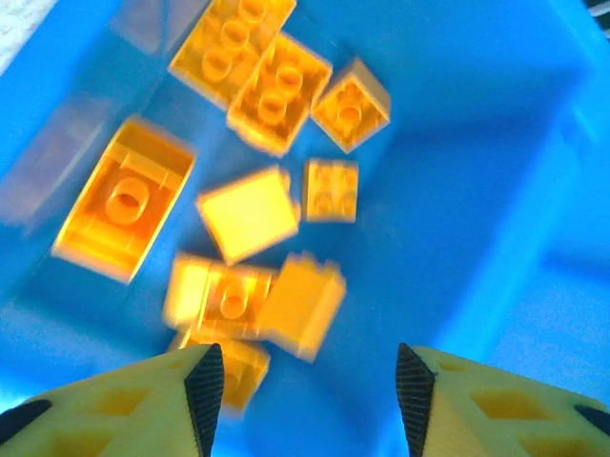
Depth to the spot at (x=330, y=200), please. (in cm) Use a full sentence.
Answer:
The distance from the camera to the spot at (x=330, y=200) is 21.1 cm.
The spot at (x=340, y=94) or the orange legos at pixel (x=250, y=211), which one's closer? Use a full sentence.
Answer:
From the camera's viewpoint, the closer of the orange legos at pixel (x=250, y=211) and the spot at (x=340, y=94) is the orange legos at pixel (x=250, y=211).
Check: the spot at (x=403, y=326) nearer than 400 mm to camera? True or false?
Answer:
true
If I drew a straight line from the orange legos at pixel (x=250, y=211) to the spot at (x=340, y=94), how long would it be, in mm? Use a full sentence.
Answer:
As the crow flies, the orange legos at pixel (x=250, y=211) to the spot at (x=340, y=94) is 83 mm.
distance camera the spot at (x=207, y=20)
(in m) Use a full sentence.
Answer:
The spot at (x=207, y=20) lies at roughly 0.169 m from the camera.
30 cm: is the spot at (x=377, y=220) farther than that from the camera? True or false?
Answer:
false
